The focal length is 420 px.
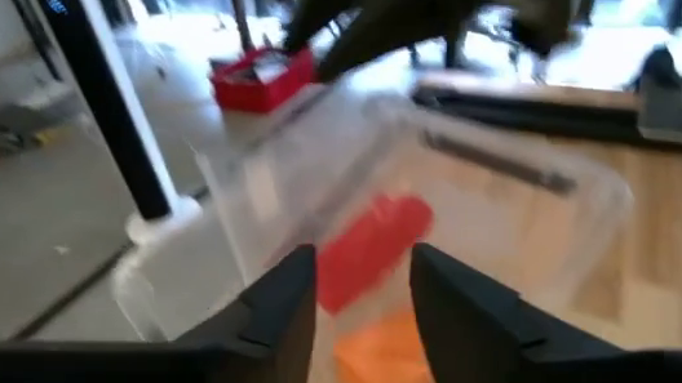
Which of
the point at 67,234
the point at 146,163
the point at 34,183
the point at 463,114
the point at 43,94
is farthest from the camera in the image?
the point at 43,94

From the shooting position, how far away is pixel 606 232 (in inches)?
16.66

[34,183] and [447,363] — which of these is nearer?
[447,363]

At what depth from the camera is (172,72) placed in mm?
3187

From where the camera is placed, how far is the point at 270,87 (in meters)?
2.333

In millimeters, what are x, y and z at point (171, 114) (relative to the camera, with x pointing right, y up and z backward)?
(-1074, 489, -2574)

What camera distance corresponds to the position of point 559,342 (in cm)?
6.0

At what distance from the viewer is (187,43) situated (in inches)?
146.33

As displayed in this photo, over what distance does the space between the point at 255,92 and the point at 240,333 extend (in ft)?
7.859

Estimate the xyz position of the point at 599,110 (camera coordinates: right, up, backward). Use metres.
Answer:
(0.351, 0.111, -0.587)

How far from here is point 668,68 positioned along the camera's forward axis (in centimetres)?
62.1

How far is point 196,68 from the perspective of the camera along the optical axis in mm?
3193

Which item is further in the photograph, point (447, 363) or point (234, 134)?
point (234, 134)

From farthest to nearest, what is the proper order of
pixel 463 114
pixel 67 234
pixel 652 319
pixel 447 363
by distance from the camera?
pixel 67 234 → pixel 463 114 → pixel 652 319 → pixel 447 363

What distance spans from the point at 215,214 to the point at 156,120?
2.526 m

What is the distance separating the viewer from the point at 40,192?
6.548ft

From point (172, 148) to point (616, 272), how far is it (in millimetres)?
2171

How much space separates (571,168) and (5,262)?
2.022 meters

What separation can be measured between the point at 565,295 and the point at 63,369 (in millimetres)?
404

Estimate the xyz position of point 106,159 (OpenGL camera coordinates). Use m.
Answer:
(-1.277, 0.176, -2.192)

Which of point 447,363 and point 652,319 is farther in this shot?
point 652,319

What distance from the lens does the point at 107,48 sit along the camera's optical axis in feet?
3.974

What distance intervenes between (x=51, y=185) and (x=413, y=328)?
232.5 cm
